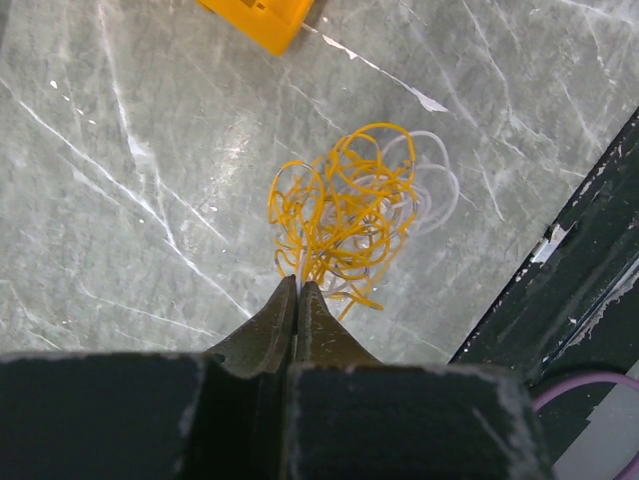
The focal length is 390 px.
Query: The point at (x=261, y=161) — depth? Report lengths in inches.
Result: 9.8 in
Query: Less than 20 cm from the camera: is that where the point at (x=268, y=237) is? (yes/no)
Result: no
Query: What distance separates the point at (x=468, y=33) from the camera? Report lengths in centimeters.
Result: 22.7 cm
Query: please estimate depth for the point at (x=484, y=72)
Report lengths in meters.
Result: 0.234 m
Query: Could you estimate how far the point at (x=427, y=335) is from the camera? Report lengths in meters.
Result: 0.288 m
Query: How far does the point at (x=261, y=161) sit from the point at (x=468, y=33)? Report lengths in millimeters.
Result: 145 mm
